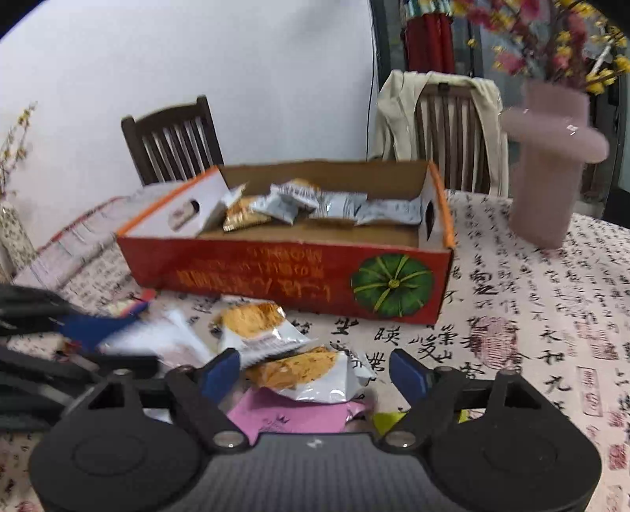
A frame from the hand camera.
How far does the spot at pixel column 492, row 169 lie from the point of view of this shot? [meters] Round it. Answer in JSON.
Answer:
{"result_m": 0.90}
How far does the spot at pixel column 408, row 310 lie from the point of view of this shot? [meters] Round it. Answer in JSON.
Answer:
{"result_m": 0.20}
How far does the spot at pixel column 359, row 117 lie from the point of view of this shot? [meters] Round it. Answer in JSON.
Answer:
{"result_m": 1.46}
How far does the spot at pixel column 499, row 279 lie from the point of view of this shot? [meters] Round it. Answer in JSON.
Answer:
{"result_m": 0.24}
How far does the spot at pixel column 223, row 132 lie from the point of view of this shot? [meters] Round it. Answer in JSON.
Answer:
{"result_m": 1.11}
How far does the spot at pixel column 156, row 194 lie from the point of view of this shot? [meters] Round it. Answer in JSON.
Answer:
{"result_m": 0.53}
